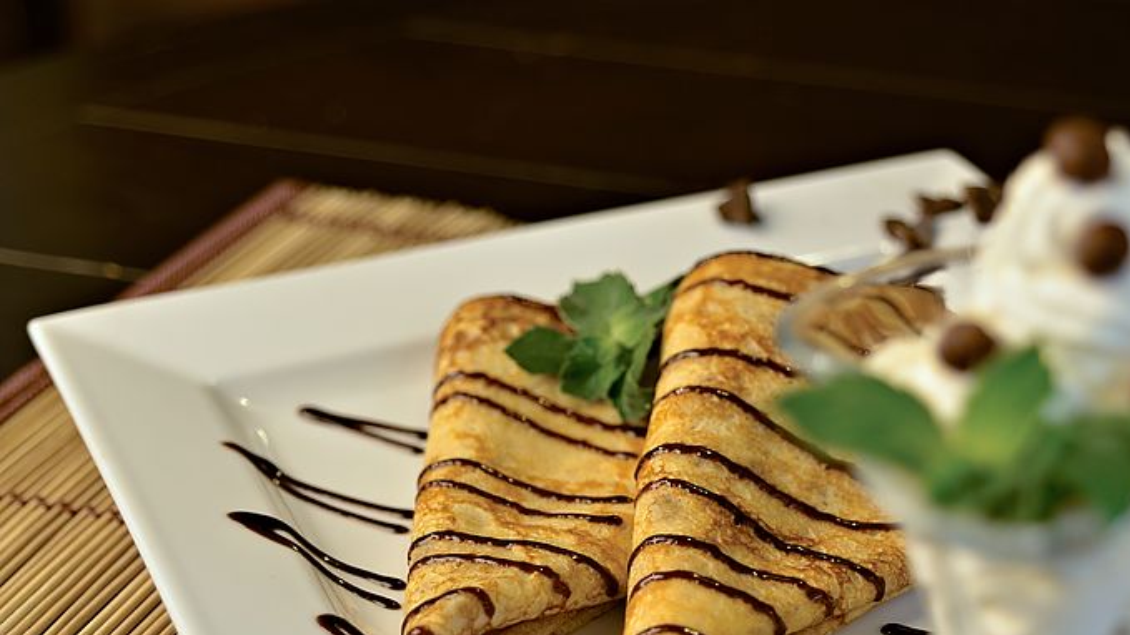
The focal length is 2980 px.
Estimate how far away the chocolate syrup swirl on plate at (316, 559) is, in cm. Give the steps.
Opposite edges: (226, 514), (399, 599)
Physical span ~ 4.4 cm
Span in the image = sqrt((399 - 226)**2 + (599 - 514)**2) = 193 px
Distance = focal length * physical span / span in the image = 2980 * 4.4 / 193 = 67.9 cm
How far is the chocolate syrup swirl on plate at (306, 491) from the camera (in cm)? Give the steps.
Opposite edges: (223, 446), (412, 517)
Physical span ~ 4.9 cm
Span in the image = sqrt((412 - 223)**2 + (517 - 446)**2) = 202 px
Distance = focal length * physical span / span in the image = 2980 * 4.9 / 202 = 72.3 cm
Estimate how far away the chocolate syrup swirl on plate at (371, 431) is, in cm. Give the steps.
Opposite edges: (298, 413), (426, 441)
Physical span ~ 3.3 cm
Span in the image = sqrt((426 - 298)**2 + (441 - 413)**2) = 131 px
Distance = focal length * physical span / span in the image = 2980 * 3.3 / 131 = 75.1 cm
